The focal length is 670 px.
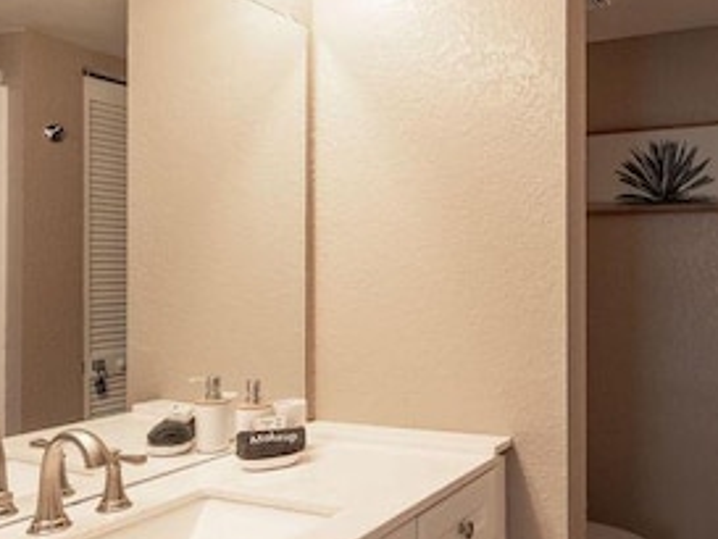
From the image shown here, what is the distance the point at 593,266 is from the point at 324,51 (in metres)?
1.27

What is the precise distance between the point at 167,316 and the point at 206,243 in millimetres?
192

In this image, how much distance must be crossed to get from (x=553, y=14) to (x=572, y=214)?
1.48ft

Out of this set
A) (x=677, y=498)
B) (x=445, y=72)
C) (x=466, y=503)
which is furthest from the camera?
(x=677, y=498)

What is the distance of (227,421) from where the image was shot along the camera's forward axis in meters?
1.64

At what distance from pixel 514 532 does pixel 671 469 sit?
107 cm

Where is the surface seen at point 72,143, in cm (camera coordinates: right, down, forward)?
(-49, -23, 143)

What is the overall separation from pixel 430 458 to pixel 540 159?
708 mm

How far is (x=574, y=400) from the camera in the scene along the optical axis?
1475 mm

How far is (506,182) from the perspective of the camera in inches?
59.5

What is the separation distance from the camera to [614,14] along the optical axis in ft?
7.07

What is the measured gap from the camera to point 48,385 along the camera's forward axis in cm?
140

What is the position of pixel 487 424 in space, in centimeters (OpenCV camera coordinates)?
(31, 36, 154)

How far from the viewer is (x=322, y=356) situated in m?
1.81

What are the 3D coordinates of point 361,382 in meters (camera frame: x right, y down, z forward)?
(0.03, 0.28, 1.74)

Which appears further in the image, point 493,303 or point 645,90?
point 645,90

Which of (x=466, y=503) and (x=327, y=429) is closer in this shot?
(x=466, y=503)

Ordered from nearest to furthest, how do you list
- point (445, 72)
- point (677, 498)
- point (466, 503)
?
point (466, 503)
point (445, 72)
point (677, 498)

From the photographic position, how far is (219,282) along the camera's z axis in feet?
5.64

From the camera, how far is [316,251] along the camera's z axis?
1.82 meters

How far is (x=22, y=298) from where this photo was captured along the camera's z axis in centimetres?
135

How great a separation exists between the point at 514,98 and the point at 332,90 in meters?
0.51
